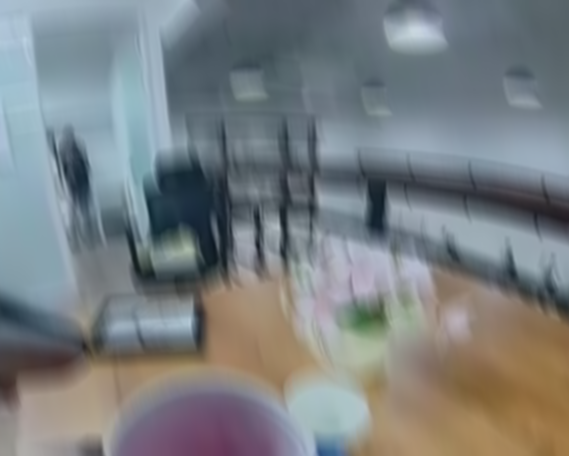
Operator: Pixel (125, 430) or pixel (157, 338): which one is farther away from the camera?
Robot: pixel (157, 338)
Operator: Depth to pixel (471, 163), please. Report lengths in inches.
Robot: approx. 211.2 inches
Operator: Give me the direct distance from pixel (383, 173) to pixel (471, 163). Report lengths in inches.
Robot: approx. 205.9 inches
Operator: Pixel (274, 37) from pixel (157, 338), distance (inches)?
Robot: approx. 215.5 inches
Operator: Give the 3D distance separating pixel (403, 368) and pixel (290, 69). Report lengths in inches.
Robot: approx. 227.7 inches
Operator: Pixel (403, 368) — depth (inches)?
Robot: approx. 16.3 inches
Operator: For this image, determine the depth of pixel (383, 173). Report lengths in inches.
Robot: approx. 45.4 inches
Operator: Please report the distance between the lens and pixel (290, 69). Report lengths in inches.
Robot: approx. 211.8 inches
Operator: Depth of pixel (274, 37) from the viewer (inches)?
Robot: approx. 190.2 inches
